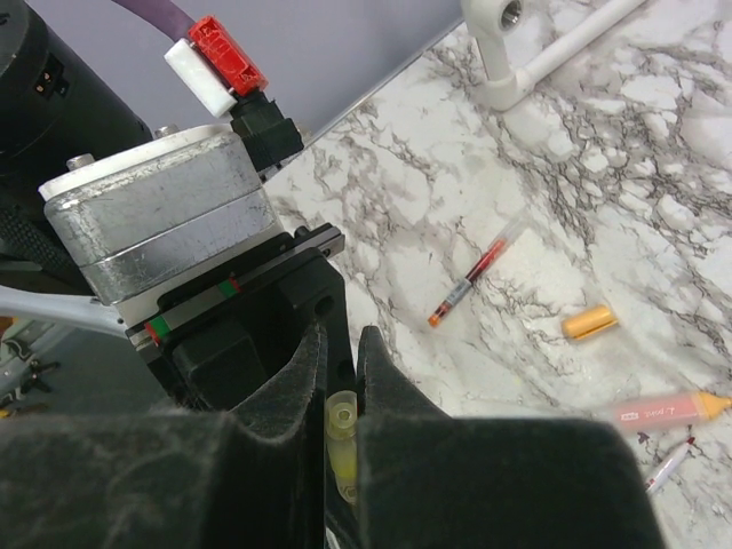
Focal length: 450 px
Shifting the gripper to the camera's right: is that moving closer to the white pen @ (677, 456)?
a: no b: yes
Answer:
b
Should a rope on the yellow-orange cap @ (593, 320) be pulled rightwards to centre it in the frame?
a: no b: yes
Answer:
a
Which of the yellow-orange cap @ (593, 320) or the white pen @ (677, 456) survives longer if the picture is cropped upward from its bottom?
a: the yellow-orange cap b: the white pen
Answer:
a
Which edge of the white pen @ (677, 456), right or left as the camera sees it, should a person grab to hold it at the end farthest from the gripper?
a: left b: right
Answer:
b
